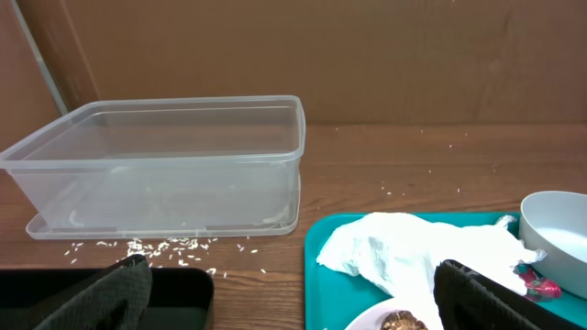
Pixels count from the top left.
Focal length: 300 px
To bring the big teal serving tray at x=341, y=294 to the white shallow bowl at x=553, y=224, should the robot move it toward the left or the right side of the image?
A: left
B: right

B

Which way in the image, up or down, should the robot move the big teal serving tray at x=341, y=294 to put it at the white shallow bowl at x=553, y=224?
A: up
B: down

A

